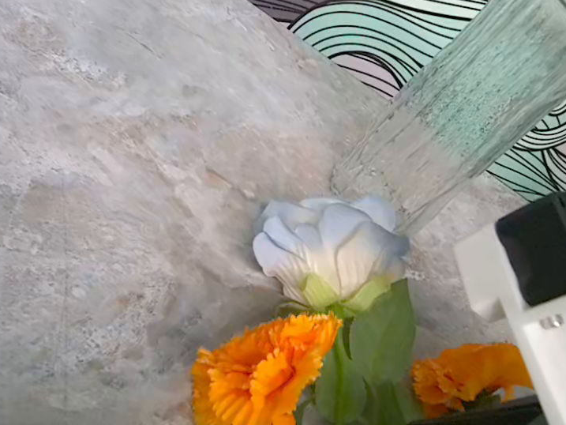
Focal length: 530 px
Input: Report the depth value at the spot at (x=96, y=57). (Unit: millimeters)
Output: 338 mm.
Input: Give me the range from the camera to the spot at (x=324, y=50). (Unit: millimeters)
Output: 537 mm.
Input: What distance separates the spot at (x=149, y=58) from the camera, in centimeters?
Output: 36.5 cm.
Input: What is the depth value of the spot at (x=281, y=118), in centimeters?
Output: 41.2 cm.
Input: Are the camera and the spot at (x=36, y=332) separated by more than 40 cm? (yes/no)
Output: No.
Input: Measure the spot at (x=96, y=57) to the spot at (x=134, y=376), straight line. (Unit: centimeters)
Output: 18.8 cm.
